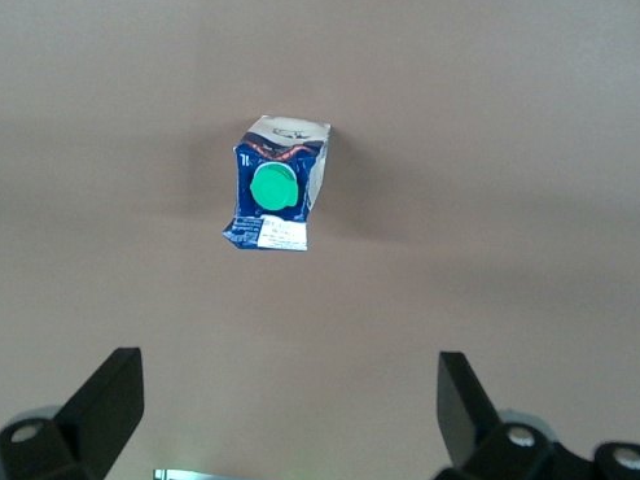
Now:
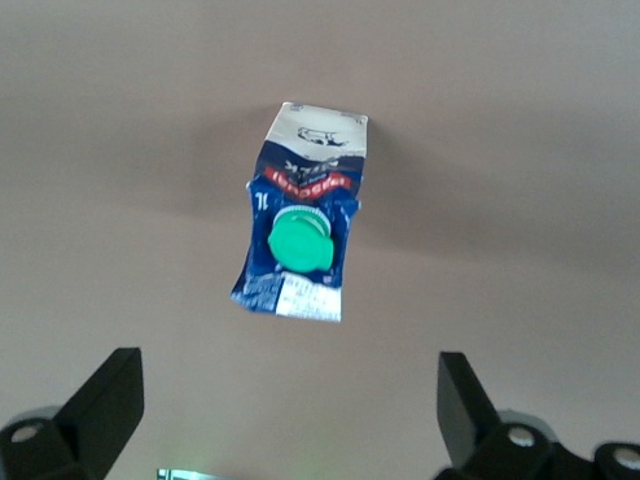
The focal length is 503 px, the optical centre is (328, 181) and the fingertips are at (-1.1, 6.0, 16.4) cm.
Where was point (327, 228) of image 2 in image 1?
[293, 176]
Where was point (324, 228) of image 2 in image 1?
[291, 176]
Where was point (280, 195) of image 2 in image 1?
[258, 155]
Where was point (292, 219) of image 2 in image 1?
[267, 169]
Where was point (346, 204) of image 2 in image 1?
[307, 159]
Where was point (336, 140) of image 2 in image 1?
[303, 135]
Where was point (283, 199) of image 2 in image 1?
[260, 158]
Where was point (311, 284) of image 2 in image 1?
[283, 222]
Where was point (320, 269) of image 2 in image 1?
[289, 206]
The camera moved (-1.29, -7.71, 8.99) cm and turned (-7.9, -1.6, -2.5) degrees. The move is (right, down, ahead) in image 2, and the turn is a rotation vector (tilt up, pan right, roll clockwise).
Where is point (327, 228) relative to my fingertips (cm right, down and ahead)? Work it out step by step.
Same point in image 1: (293, 176)
Lens distortion: small
Corrected for the turn = (293, 176) rotated by (7.9, 1.6, 2.5) degrees = (309, 105)
Parallax in y = 105 - 228 = -123 px
Pixels from centre = 105 - 181 = -76 px
Depth = (focal length * move down - pixels from centre * move ahead) / parallax = (503 * (-7.71) - (-76) * 8.99) / (-123) = (-3878.13 - (-683.24)) / (-123) = -3194.89 / (-123) = 26.0 cm
Right of the camera = (x - centre x) * depth / focal length = (327 - 328) * 26.0 / 503 = -0.1 cm
Down from the camera = (y - centre y) * depth / focal length = (228 - 181) * 26.0 / 503 = 2.4 cm
From the fingertips = (right, down, depth) - fingertips = (-0.1, 2.4, 26.0) - (-1.1, 6.0, 16.4) = (1.0, -3.6, 9.6) cm
Would closing now pinch that exact spot? no
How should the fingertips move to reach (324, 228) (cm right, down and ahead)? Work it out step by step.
Same point in image 1: (291, 176)
Lens distortion: small
Corrected for the turn = (291, 176) rotated by (7.9, 1.6, 2.5) degrees = (307, 105)
Parallax in y = 105 - 228 = -123 px
Pixels from centre = 105 - 181 = -76 px
Depth = (focal length * move down - pixels from centre * move ahead) / parallax = (503 * (-7.71) - (-76) * 8.99) / (-123) = (-3878.13 - (-683.24)) / (-123) = -3194.89 / (-123) = 26.0 cm
Right of the camera = (x - centre x) * depth / focal length = (324 - 328) * 26.0 / 503 = -0.2 cm
Down from the camera = (y - centre y) * depth / focal length = (228 - 181) * 26.0 / 503 = 2.4 cm
From the fingertips = (right, down, depth) - fingertips = (-0.2, 2.4, 26.0) - (-1.1, 6.0, 16.4) = (0.9, -3.6, 9.6) cm
Would closing now pinch that exact spot? no
